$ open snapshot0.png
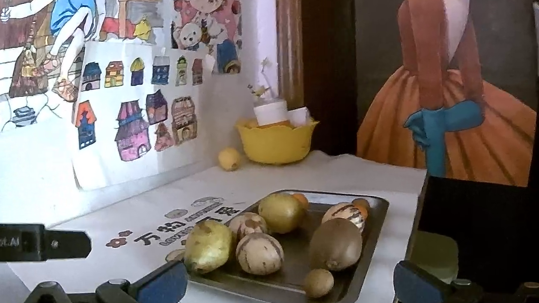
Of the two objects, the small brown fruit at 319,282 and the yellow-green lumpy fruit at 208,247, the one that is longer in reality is the yellow-green lumpy fruit.
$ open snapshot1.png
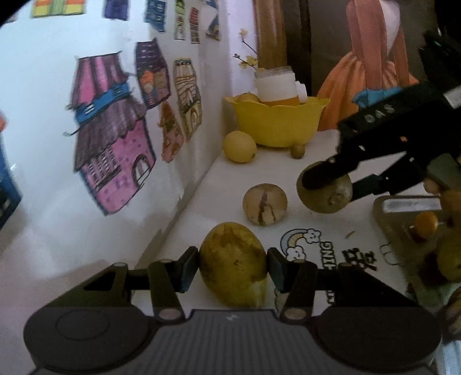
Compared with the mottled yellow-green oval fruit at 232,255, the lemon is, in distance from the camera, farther.
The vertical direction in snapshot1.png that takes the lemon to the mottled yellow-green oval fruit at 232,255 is down.
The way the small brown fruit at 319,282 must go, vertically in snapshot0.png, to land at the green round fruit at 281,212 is up.
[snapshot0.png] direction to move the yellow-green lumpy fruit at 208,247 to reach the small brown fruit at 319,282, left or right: right
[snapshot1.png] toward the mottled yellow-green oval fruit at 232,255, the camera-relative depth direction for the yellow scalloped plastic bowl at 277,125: closer
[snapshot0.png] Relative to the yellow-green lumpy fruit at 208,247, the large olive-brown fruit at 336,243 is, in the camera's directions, 130 mm to the right, 5 mm up and 2 mm back.
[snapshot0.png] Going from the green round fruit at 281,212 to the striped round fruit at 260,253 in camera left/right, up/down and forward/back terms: 20 mm to the left, 34 mm down and 89 mm back.
